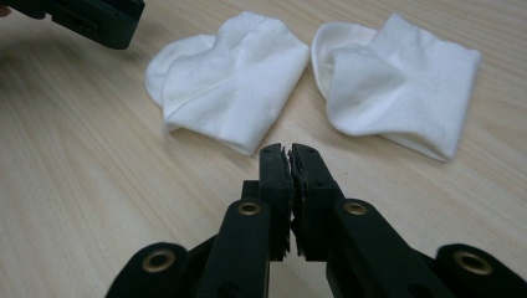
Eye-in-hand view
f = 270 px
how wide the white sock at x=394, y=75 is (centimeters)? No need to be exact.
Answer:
roughly 9 centimetres
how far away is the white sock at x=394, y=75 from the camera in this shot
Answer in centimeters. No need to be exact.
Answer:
roughly 15 centimetres
